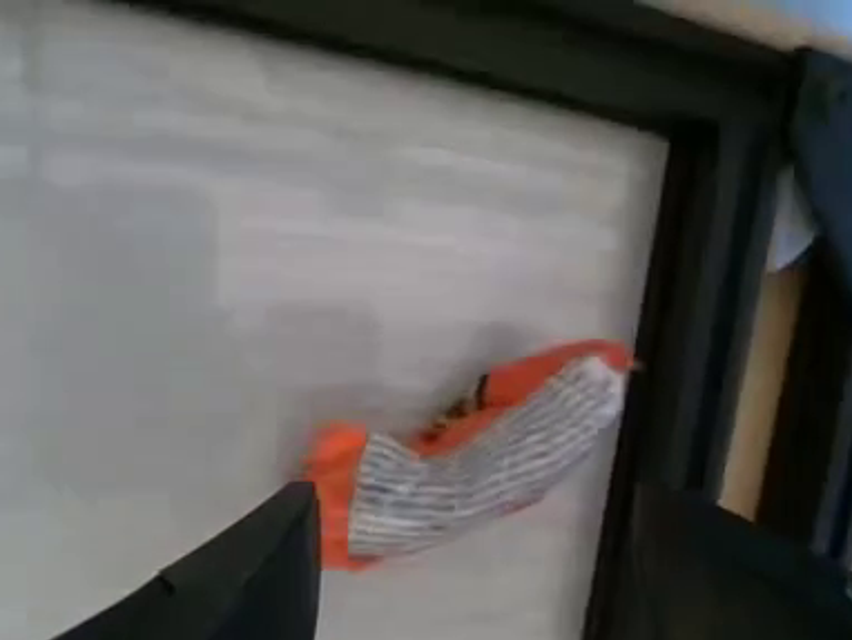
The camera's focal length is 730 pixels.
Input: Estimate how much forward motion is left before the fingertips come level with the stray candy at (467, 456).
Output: 4.6 cm.
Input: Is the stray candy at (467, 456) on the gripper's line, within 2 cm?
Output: Yes.
